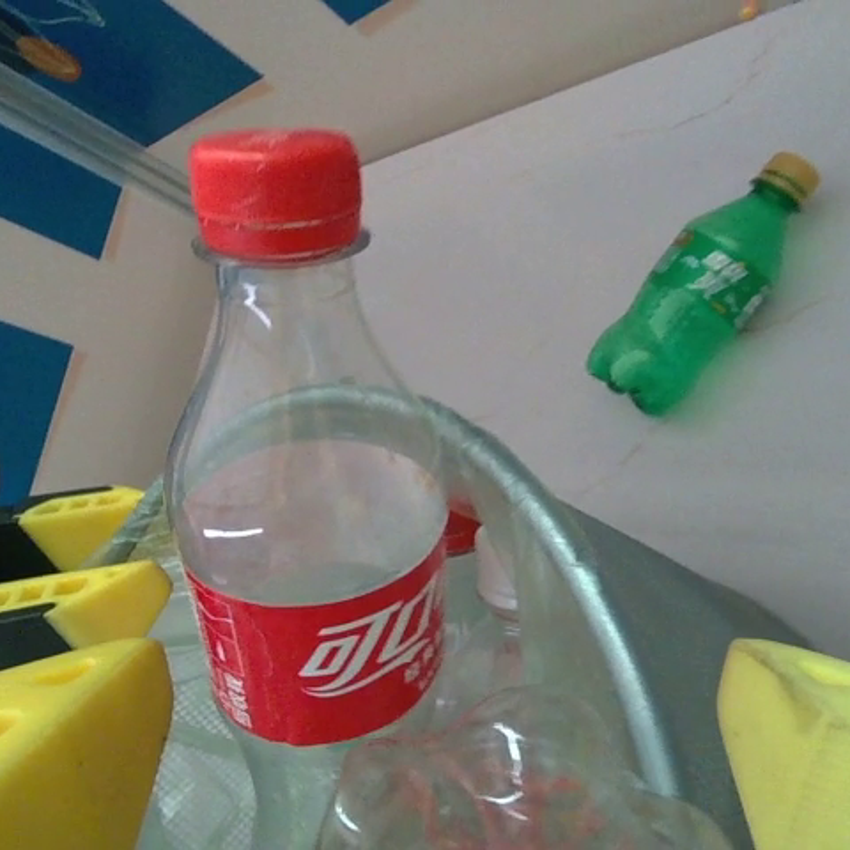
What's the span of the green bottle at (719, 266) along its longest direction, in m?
That's around 0.158 m.
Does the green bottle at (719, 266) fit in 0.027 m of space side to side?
No
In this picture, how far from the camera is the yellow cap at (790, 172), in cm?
About 37.8 cm.
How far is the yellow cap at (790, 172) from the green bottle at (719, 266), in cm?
Somewhere around 6.6 cm.
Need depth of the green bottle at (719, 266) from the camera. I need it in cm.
About 37.5 cm.
